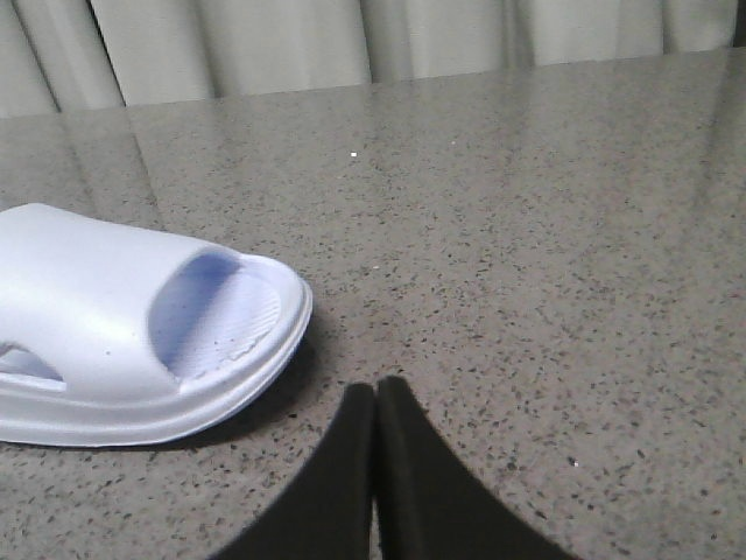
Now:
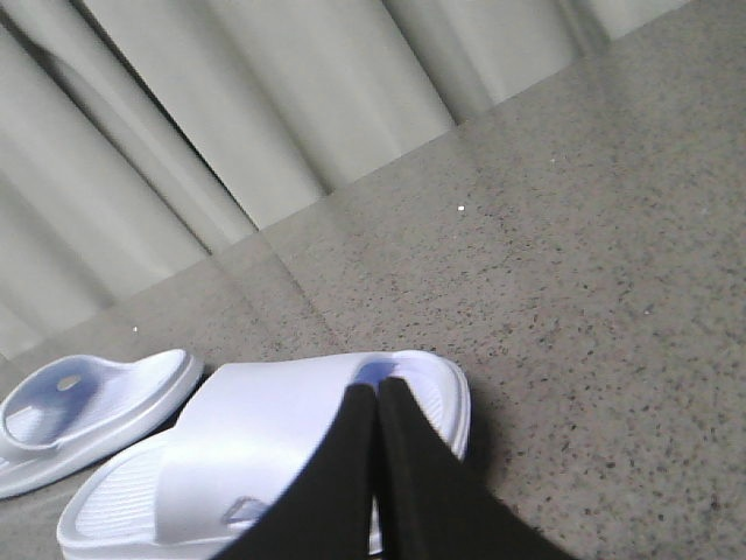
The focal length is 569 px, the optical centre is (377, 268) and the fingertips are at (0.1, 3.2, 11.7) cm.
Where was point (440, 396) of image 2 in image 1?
[279, 305]
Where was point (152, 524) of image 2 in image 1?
out of view
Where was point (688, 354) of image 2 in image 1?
[524, 334]
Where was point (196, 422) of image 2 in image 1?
out of view
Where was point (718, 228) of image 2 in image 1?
[580, 241]
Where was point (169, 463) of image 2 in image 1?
out of view
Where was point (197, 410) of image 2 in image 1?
out of view
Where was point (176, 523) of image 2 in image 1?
out of view
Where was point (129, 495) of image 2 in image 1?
out of view
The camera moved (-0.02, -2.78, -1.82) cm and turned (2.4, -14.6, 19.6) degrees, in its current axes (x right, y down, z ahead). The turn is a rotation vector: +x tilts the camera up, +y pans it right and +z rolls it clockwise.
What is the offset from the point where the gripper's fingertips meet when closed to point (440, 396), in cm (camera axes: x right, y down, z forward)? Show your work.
Match in image 1: (279, 305)
Lens distortion: small
Corrected for the turn = (279, 305) rotated by (-2.4, 14.6, -19.6) degrees = (444, 334)
Shift in y = 334 - 396 = -62 px
Pixels from centre = 334 - 268 = 66 px
Depth = (focal length * move down - pixels from centre * move ahead) / shift = (569 * (-2.78) - 66 * (-1.82)) / (-62) = (-1581.82 - (-120.12)) / (-62) = -1461.7 / (-62) = 23.6 cm
Right of the camera = (x - centre x) * depth / focal length = (440 - 377) * 23.6 / 569 = 2.6 cm
Down from the camera = (y - centre y) * depth / focal length = (396 - 268) * 23.6 / 569 = 5.3 cm
From the fingertips = (right, down, depth) - fingertips = (2.6, 5.3, 23.6) - (0.1, 3.2, 11.7) = (2.5, 2.1, 11.9) cm
Between the fingers? no
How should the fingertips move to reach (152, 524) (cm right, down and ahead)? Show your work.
Match in image 1: out of view, so can't triangulate
Estimated depth ≈ 25.5 cm
Right of the camera ≈ -10.0 cm
Down from the camera ≈ 11.3 cm
From the fingertips = (right, down, depth) - fingertips = (-10.0, 11.3, 25.5) - (0.1, 3.2, 11.7) = (-10.1, 8.1, 13.8) cm
Between the fingers? no
